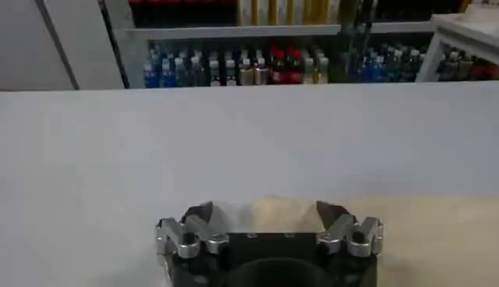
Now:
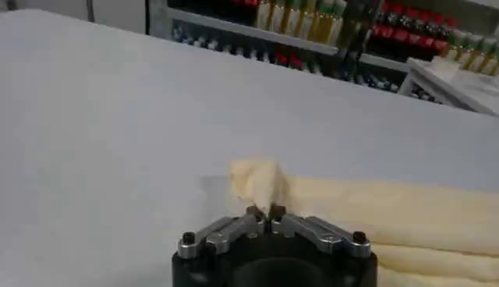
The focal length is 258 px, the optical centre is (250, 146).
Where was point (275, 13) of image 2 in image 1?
[259, 3]
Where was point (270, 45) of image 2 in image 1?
[262, 40]
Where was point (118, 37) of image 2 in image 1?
[56, 107]
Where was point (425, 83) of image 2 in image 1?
[460, 40]
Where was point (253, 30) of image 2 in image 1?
[239, 30]
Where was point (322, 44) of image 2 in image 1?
[321, 25]
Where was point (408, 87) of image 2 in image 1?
[437, 51]
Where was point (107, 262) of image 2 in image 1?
out of view
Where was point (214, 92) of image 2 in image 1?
[204, 179]
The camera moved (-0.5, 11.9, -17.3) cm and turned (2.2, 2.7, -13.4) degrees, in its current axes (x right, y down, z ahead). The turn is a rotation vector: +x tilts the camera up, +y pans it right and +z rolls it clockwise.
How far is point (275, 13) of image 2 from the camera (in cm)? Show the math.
In image 1: (259, 3)
Lens distortion: small
Without the rotation = (259, 3) rotated by (-2.2, -2.7, 13.4) degrees = (278, 20)
Shift in y = 20 - 13 = 7 px, too small to triangulate
Estimated depth ~ 123.2 cm
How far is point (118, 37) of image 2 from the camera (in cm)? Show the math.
In image 1: (56, 107)
Lens distortion: small
Without the rotation = (56, 107) rotated by (-2.2, -2.7, 13.4) degrees = (52, 69)
Shift in x = 52 - 118 = -66 px
Pixels from centre = 52 - 250 = -198 px
Depth = (focal length * move right - pixels from centre * move ahead) / shift = (258 * (-0.5) - (-198) * (-17.3)) / (-66) = (-129 - 3425.4) / (-66) = -3554.4 / (-66) = 53.9 cm
